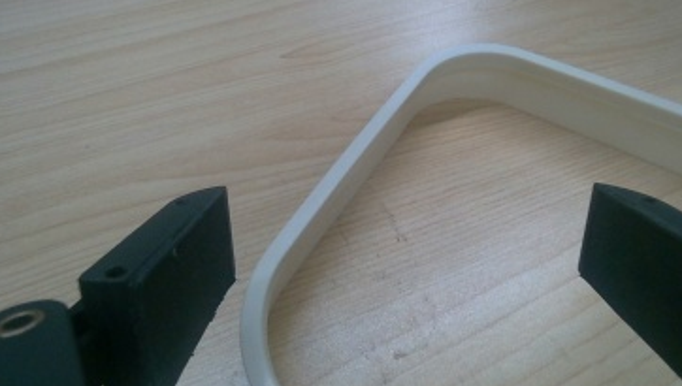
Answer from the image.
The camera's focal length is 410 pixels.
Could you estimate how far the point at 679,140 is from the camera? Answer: 16.5 centimeters
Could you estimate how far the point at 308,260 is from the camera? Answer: 16.1 centimeters
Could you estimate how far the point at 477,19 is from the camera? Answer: 24.1 centimeters
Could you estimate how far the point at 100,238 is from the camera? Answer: 16.9 centimeters
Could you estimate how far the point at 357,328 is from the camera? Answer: 14.6 centimeters
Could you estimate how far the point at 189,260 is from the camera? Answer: 7.6 centimeters
